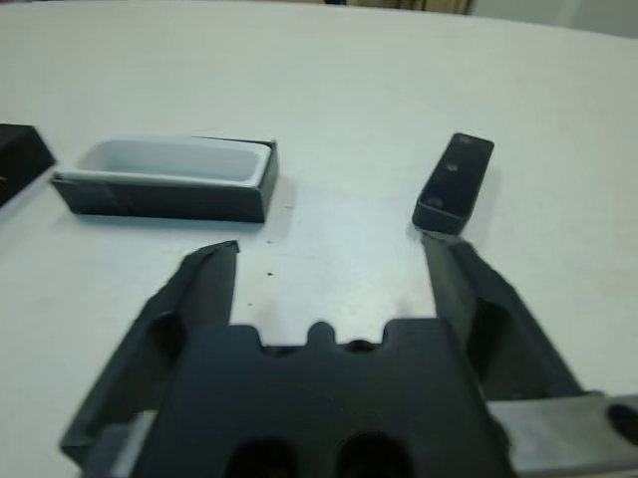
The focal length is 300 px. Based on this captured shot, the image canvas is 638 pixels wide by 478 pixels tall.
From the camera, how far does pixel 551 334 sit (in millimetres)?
115

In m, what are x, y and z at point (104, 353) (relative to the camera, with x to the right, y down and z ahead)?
(-0.078, 0.034, 0.102)

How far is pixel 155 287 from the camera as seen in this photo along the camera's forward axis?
12.0 centimetres

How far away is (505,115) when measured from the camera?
0.237 m

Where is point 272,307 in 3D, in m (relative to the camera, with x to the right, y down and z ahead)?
(-0.022, 0.020, 0.116)

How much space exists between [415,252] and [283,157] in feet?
0.331

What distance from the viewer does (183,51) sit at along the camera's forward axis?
11.58 inches

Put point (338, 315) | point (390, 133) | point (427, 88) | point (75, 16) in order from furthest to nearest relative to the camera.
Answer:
point (75, 16) → point (427, 88) → point (390, 133) → point (338, 315)

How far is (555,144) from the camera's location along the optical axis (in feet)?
0.697

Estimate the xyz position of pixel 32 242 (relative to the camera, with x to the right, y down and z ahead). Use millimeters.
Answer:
(-135, -6, 131)

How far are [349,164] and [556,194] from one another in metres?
0.125

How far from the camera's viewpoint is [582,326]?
0.118m

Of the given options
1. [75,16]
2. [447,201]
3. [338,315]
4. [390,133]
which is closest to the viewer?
[338,315]

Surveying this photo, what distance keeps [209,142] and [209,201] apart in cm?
3.2

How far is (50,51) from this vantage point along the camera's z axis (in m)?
0.287

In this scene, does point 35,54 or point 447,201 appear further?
point 35,54

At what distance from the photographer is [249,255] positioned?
13.3 cm

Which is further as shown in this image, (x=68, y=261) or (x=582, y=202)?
(x=582, y=202)

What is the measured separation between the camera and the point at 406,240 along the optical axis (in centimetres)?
14.4

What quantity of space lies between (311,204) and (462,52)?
30.5 centimetres

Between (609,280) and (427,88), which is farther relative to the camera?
(427,88)

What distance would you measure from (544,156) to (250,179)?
198 millimetres

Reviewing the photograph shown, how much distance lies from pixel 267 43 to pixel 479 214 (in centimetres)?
29.9
